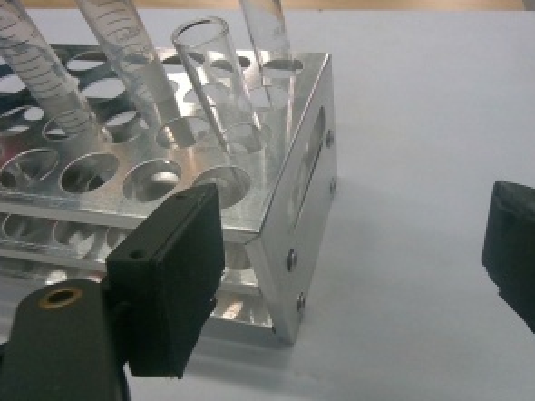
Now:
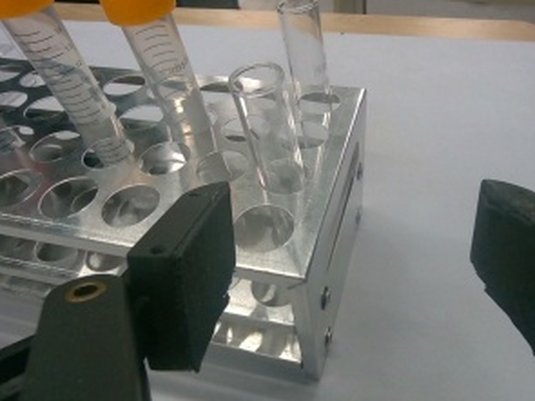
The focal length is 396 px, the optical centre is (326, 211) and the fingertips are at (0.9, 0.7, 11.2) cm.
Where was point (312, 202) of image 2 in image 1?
[270, 160]
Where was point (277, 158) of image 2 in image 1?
[235, 119]
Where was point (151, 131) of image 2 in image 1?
[113, 102]
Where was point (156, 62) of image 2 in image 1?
[111, 31]
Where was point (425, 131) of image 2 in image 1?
[401, 102]
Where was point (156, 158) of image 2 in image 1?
[118, 127]
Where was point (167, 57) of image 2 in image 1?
[122, 25]
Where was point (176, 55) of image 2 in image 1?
[131, 22]
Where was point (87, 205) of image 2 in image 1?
[47, 174]
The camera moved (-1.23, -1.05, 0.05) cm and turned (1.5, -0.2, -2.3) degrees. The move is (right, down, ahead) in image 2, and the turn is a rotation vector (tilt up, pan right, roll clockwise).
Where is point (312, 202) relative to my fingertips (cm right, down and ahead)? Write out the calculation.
Same point in image 1: (270, 160)
Lens distortion: small
With the camera's turn undone = (270, 160) rotated by (-1.5, 0.2, 2.3) degrees = (273, 168)
Parallax in x = 273 - 312 = -39 px
Pixels from centre = 273 - 326 = -53 px
Depth = (focal length · move right - pixels from centre · move ahead) / parallax = (396 · (-1.23) - (-53) · 0.05) / (-39) = (-487.08 - (-2.65)) / (-39) = -484.43 / (-39) = 12.4 cm
Right of the camera = (x - centre x) · depth / focal length = (312 - 326) · 12.4 / 396 = -0.4 cm
Down from the camera = (y - centre y) · depth / focal length = (202 - 211) · 12.4 / 396 = -0.3 cm
From the fingertips = (right, down, depth) - fingertips = (-0.4, -0.3, 12.4) - (0.9, 0.7, 11.2) = (-1.3, -1.0, 1.2) cm
Between the fingers? maybe
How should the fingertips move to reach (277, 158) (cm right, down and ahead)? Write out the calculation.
Same point in image 1: (235, 119)
Lens distortion: small
With the camera's turn undone = (235, 119) rotated by (-1.5, 0.2, 2.3) degrees = (241, 126)
Parallax in x = 241 - 277 = -36 px
Pixels from centre = 241 - 326 = -85 px
Depth = (focal length · move right - pixels from centre · move ahead) / parallax = (396 · (-1.23) - (-85) · 0.05) / (-36) = (-487.08 - (-4.25)) / (-36) = -482.83 / (-36) = 13.4 cm
Right of the camera = (x - centre x) · depth / focal length = (277 - 326) · 13.4 / 396 = -1.7 cm
Down from the camera = (y - centre y) · depth / focal length = (158 - 211) · 13.4 / 396 = -1.8 cm
From the fingertips = (right, down, depth) - fingertips = (-1.7, -1.8, 13.4) - (0.9, 0.7, 11.2) = (-2.6, -2.5, 2.2) cm
Between the fingers? no
